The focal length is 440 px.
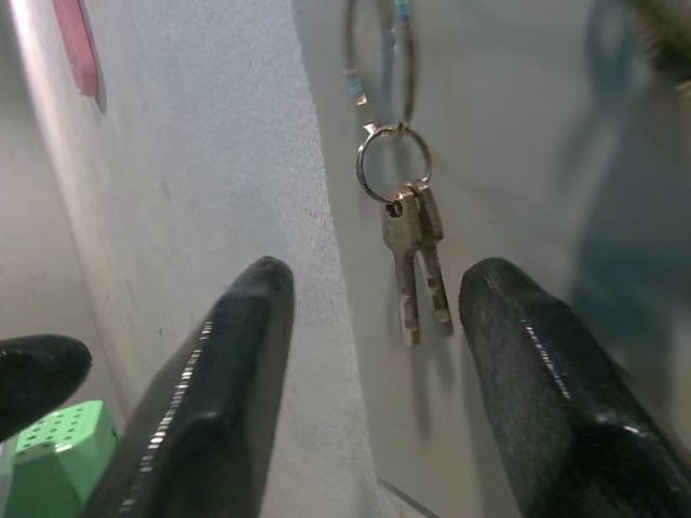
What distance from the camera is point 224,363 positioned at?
0.205 feet

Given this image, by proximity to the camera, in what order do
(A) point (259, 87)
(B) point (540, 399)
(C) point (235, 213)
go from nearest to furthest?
(B) point (540, 399) < (A) point (259, 87) < (C) point (235, 213)

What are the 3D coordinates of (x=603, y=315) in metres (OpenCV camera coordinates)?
(0.049, 0.011, 0.082)

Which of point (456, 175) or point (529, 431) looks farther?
point (456, 175)

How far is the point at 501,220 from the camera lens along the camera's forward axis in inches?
3.86

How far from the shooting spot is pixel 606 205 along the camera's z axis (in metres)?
0.079

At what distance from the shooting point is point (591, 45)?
0.075 m

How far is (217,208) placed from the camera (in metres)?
0.281

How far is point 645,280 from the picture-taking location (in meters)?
0.076

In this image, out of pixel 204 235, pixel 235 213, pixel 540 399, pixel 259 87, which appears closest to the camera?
pixel 540 399

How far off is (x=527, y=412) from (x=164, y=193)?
394 millimetres

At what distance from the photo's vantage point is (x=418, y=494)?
0.518 feet

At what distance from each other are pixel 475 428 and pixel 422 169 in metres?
0.073

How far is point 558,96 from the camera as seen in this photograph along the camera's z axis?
0.082m

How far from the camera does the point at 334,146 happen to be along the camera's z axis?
15.2 cm

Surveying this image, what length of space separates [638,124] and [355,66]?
0.266ft

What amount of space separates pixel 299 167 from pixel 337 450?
13.7cm

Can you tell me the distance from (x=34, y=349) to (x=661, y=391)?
6.43 inches

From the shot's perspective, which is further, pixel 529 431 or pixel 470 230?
pixel 470 230

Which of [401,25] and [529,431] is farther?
[401,25]

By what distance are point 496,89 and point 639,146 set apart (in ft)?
0.102

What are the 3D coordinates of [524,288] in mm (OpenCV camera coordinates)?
(35, 6, 84)

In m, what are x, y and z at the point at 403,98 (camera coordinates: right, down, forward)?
(0.016, -0.042, 0.116)
